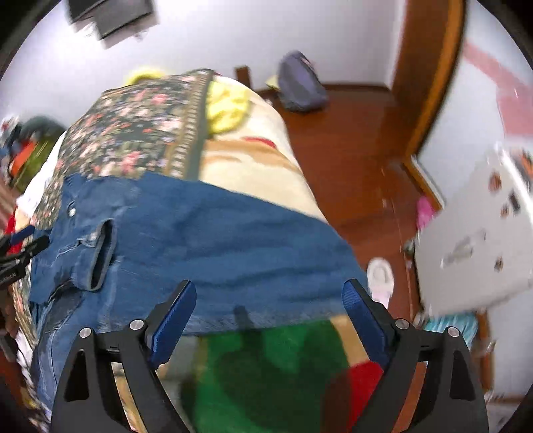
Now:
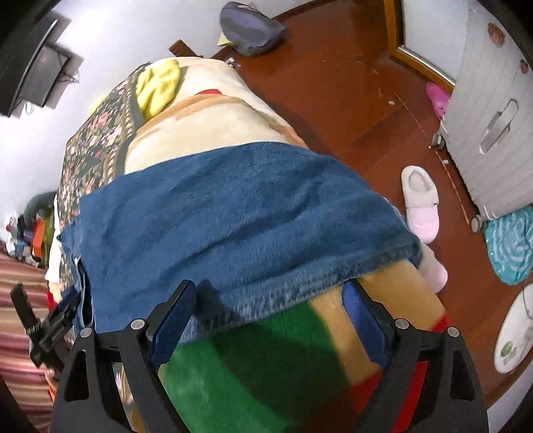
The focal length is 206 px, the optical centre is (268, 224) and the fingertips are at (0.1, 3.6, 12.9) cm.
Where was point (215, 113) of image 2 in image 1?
[285, 176]
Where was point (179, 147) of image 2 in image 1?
[259, 189]
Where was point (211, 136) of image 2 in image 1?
[283, 194]
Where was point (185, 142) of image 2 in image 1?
[264, 189]
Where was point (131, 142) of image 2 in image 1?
[205, 152]
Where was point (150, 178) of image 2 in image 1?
[241, 203]
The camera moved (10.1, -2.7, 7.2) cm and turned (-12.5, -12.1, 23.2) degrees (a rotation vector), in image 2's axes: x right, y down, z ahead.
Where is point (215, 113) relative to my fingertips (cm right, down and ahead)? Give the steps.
Same point in image 1: (285, 176)
Lens distortion: too large to triangulate
Depth ≈ 19.9 cm
Right of the camera ≈ -6.0 cm
Down from the camera ≈ -12.4 cm
Offset = (right, down, depth) − fingertips = (-6.0, -12.4, 19.9) − (0.1, 3.6, 12.9) = (-6.1, -16.0, 7.0) cm
Between the fingers? no
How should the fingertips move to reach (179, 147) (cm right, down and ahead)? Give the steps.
Same point in image 1: (259, 189)
Lens distortion: too large to triangulate
Depth ≈ 18.2 cm
Right of the camera ≈ -9.0 cm
Down from the camera ≈ -7.8 cm
Offset = (right, down, depth) − fingertips = (-9.0, -7.8, 18.2) − (0.1, 3.6, 12.9) = (-9.1, -11.4, 5.3) cm
Between the fingers? no
